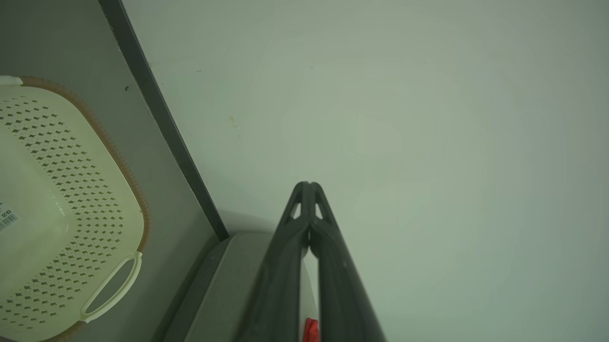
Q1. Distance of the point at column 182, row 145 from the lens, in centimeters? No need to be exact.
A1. 61 cm

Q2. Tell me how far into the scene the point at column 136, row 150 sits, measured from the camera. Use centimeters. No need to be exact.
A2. 54 cm

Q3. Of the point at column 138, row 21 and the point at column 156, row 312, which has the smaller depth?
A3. The point at column 138, row 21

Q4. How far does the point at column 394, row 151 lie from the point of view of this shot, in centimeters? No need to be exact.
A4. 57 cm

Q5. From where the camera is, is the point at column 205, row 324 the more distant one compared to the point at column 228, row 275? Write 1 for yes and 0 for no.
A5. 0

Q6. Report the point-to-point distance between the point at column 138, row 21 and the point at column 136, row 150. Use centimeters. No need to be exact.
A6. 28 cm

